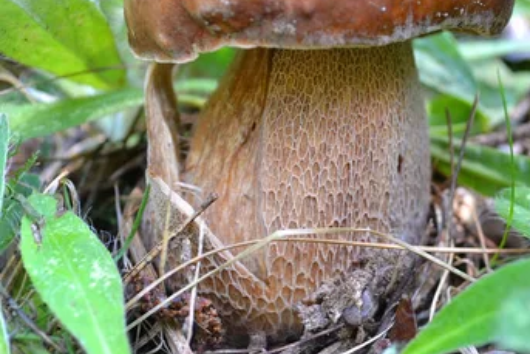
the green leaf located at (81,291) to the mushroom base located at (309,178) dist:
0.072 m
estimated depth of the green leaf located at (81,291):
0.225 m
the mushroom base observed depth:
0.278 m
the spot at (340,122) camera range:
0.281 m
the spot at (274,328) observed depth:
0.277 m
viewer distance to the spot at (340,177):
0.279 m
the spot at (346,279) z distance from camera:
0.276 m
